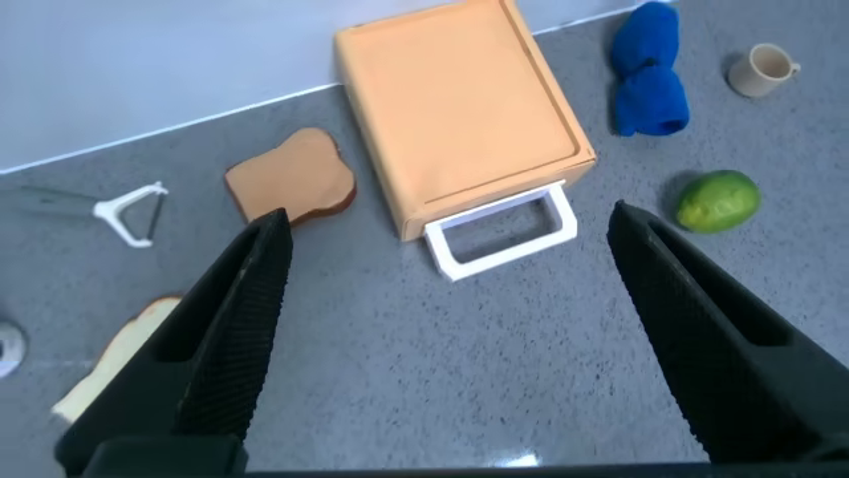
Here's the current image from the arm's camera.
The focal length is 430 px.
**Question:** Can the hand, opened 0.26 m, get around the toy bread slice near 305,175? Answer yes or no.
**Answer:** Yes

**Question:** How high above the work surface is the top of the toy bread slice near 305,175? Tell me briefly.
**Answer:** It reaches 0.023 m.

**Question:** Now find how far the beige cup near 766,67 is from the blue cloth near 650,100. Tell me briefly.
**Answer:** About 0.188 m apart.

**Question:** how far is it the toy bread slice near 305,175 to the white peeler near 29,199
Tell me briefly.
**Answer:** Best guess: 0.277 m.

